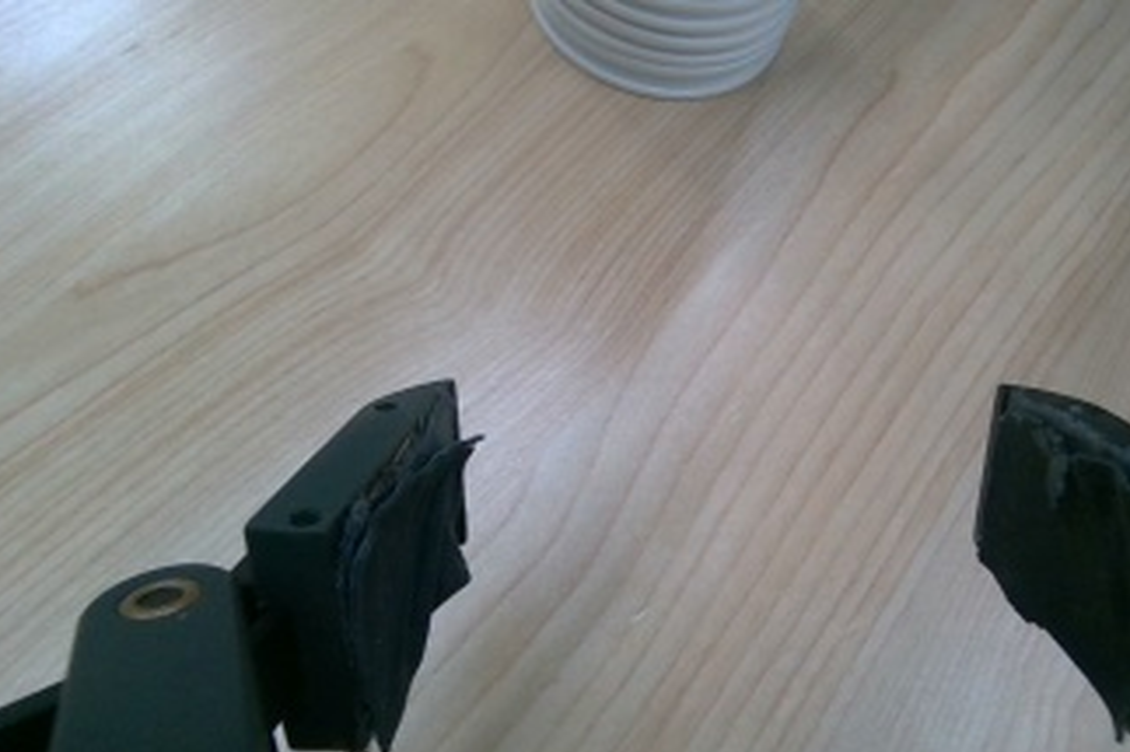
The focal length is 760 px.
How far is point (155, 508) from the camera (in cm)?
14.2
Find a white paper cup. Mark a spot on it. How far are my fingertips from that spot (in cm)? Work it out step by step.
Where the fingertips would meet: at (712, 470), depth ≈ 11.4 cm
White paper cup: at (666, 47), depth ≈ 18.1 cm
Ahead = object depth - fingertip depth = 18.1 - 11.4 = 6.7 cm
Right of the fingertips ≈ -0.5 cm
Down from the fingertips ≈ -9.7 cm
Distance = √(ahead² + right² + down²) = √(6.7² + (-0.5)² + (-9.7)²) = 11.8 cm
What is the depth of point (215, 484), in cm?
14.5
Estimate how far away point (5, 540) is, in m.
0.135
